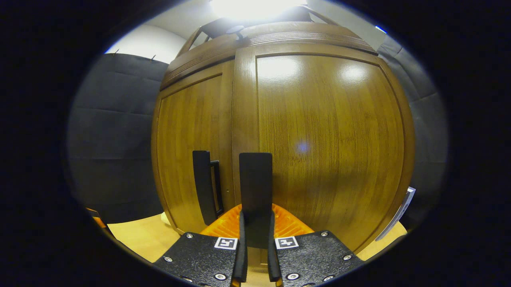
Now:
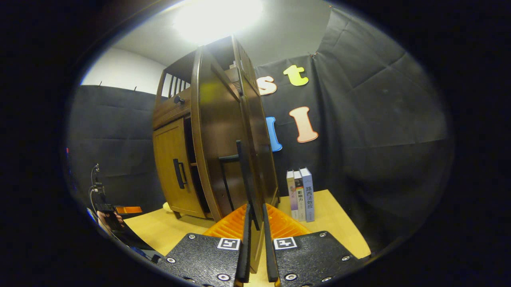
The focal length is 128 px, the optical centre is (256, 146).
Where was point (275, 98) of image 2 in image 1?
hidden
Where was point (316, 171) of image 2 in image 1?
hidden
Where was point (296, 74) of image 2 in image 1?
hidden
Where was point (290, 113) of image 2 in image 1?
hidden
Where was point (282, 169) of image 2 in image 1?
hidden
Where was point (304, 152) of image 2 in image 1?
hidden
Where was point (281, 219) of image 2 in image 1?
on the gripper
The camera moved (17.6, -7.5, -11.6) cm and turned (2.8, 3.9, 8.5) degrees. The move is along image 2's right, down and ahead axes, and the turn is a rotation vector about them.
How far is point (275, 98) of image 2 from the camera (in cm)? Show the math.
In image 1: hidden, so can't triangulate
Depth by eye ≈ 97.4 cm
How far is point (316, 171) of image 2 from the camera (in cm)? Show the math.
In image 1: hidden, so can't triangulate
Depth by eye ≈ 85.2 cm
